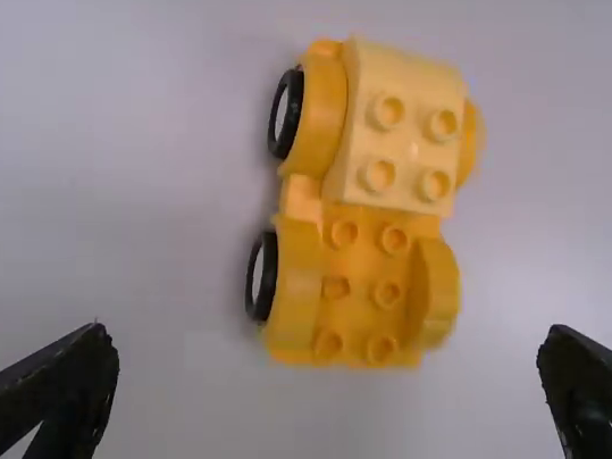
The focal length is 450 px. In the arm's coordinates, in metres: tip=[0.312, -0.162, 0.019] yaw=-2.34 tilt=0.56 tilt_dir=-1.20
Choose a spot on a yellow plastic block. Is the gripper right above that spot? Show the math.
Yellow plastic block: pixel (396, 158)
Spot straight below the gripper: (299, 322)
Error right in the image ≈ 0.025 m
Error up in the image ≈ 0.044 m
Image right, in the arm's axes = (cos(yaw), sin(yaw)) = (cos(-2.34), sin(-2.34)) = (-0.696, -0.718)
Image up, in the arm's axes = (-sin(yaw), cos(yaw)) = (0.718, -0.696)
Move = error right × image right + error up × image up = 0.025 × (-0.696, -0.718) + 0.044 × (0.718, -0.696) = (0.014, -0.049) m
New position = tip + move = (0.312, -0.162) + (0.014, -0.049) = (0.326, -0.211) m
Length of the move = √(0.014² + (-0.049)²) = 0.051 m
Lined up (within 0.02 m)? 0.051 ≥ 0.02, so no
